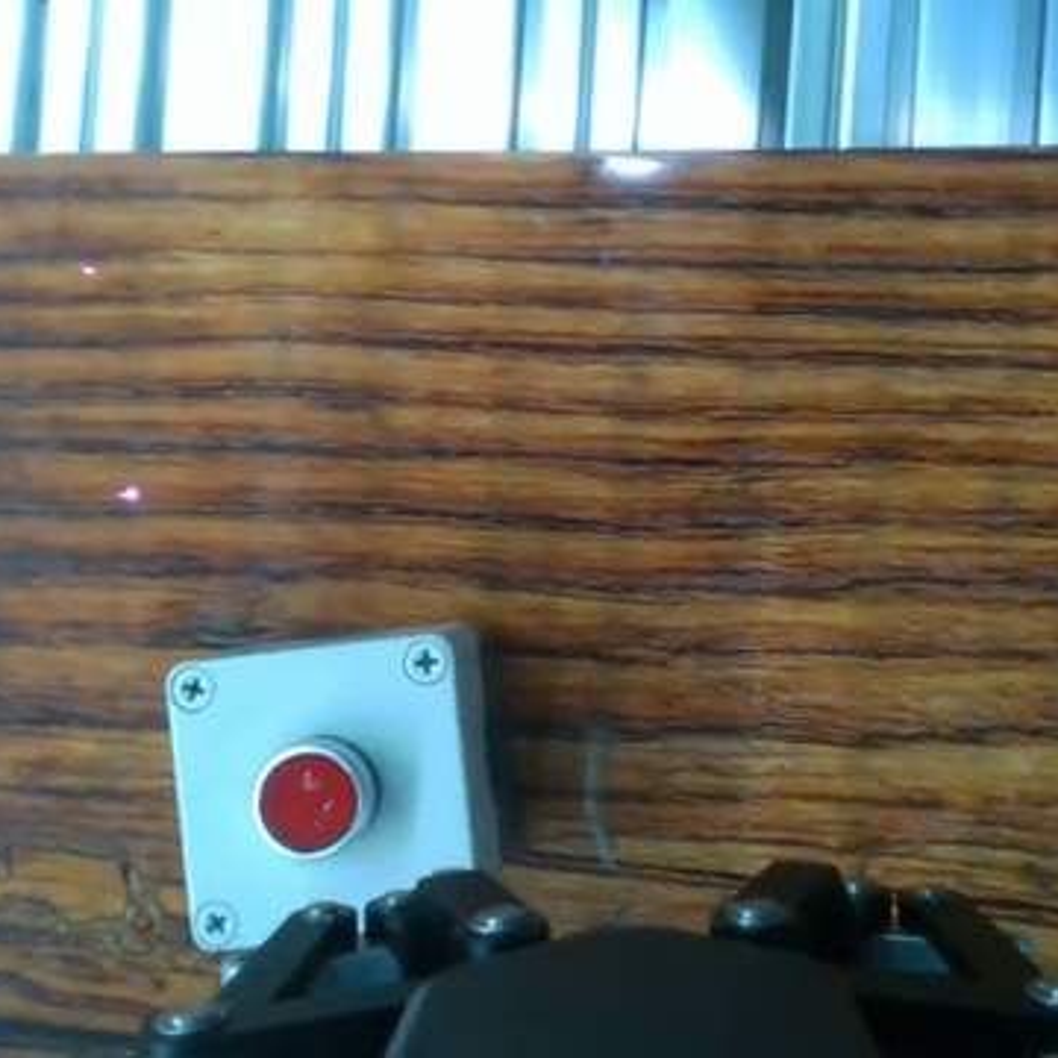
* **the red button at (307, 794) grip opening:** 0.02 m.
